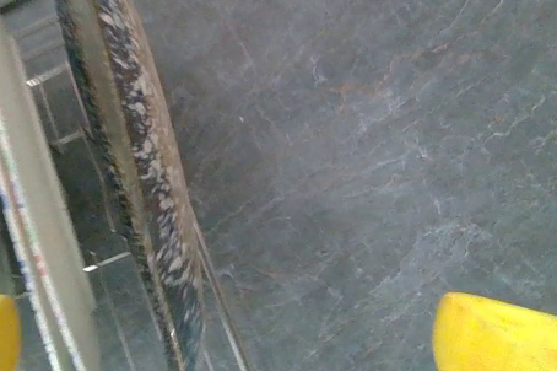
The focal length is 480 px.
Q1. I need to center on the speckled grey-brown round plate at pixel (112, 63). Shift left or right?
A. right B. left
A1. B

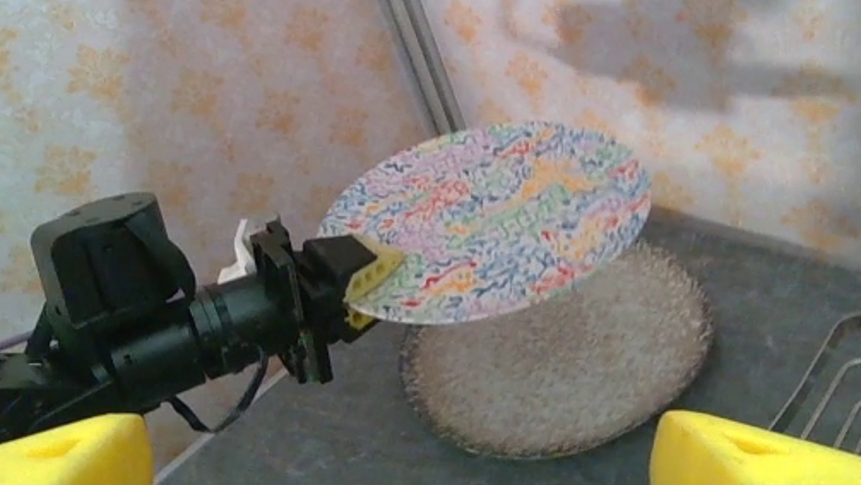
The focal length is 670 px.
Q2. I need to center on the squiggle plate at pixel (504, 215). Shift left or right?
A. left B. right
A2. B

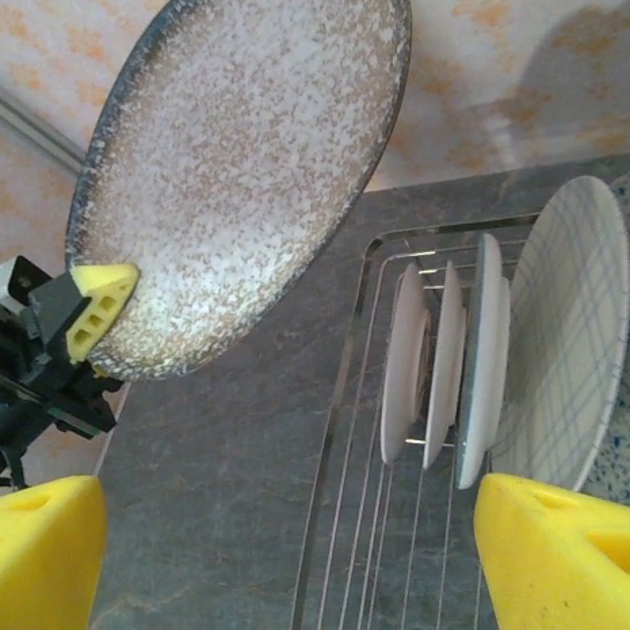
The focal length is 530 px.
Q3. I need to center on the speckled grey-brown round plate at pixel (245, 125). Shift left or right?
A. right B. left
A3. B

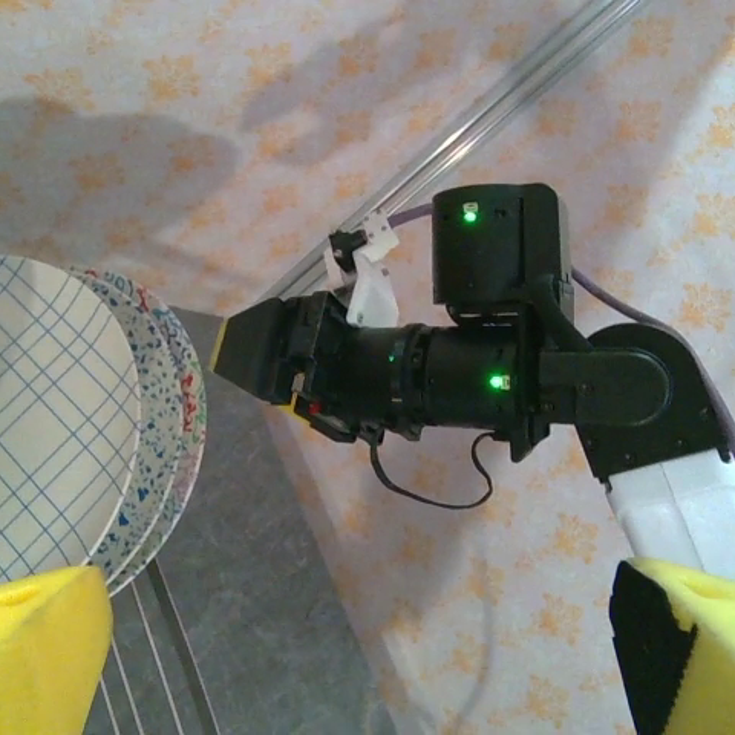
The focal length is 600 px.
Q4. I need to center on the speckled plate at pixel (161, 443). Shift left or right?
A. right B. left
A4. B

